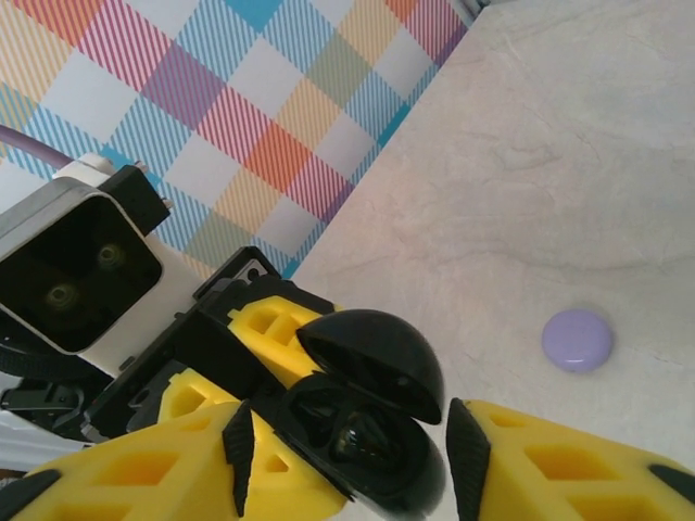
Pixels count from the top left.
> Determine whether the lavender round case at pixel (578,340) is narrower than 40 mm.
No
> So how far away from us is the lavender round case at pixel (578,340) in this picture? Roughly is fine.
318 mm
